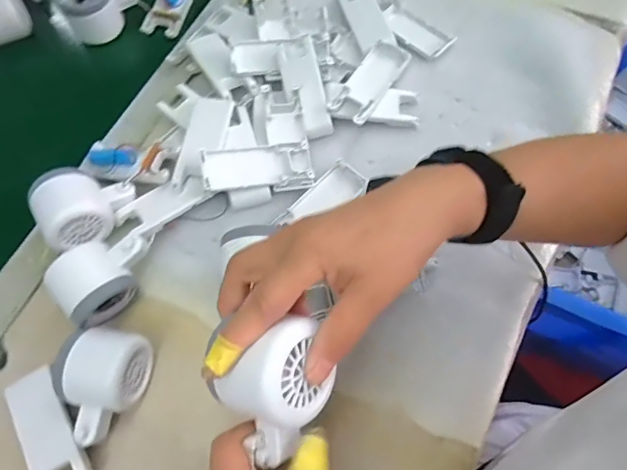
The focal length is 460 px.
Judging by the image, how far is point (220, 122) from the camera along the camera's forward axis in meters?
0.451

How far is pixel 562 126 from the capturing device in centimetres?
47.3

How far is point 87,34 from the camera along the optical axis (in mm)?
521

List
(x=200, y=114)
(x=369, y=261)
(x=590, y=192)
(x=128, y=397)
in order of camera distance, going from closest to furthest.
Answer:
1. (x=369, y=261)
2. (x=590, y=192)
3. (x=128, y=397)
4. (x=200, y=114)

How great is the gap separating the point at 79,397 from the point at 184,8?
0.437 metres

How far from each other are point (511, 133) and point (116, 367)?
0.423 metres

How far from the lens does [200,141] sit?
43.8 centimetres

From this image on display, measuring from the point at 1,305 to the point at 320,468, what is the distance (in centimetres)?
33.2

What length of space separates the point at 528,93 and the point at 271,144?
0.274m

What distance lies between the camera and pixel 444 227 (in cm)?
25.8

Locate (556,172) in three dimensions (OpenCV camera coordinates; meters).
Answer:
(0.156, -0.040, 0.298)

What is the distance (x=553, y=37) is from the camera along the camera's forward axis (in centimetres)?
49.2

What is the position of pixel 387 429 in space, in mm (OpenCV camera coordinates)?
(60, 157, 376)

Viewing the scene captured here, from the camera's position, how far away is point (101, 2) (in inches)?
20.05

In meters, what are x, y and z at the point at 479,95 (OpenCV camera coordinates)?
(0.174, -0.146, 0.488)

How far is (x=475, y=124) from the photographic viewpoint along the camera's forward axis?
479mm

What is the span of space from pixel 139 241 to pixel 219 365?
19.6 centimetres

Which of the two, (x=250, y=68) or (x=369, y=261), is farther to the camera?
(x=250, y=68)

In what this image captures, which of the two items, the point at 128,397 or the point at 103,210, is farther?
the point at 103,210

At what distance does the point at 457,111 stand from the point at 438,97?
25mm

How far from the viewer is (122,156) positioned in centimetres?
44.6

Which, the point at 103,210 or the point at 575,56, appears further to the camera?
the point at 575,56

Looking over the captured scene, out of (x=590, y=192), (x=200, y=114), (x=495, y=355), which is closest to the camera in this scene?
(x=590, y=192)
